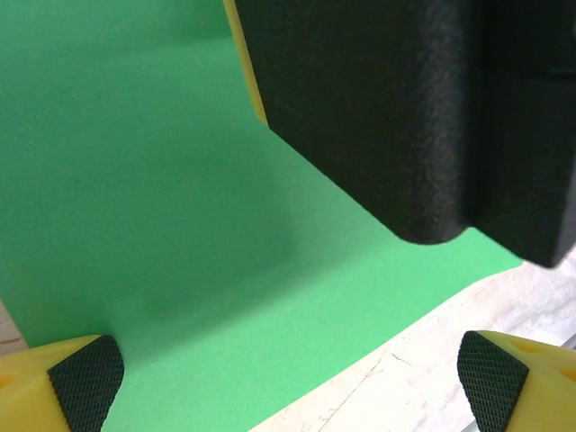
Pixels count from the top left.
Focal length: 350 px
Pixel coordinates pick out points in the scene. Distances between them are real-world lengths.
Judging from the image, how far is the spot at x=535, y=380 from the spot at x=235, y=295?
Roughly 7.5 centimetres.

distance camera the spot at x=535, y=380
The depth is 6.5 centimetres.

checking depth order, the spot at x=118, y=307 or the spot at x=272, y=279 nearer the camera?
That's the spot at x=118, y=307.

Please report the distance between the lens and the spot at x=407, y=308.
Estimated at 14.8 centimetres.

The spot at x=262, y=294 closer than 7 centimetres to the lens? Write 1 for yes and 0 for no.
0

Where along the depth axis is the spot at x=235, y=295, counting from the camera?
10.7 centimetres from the camera.

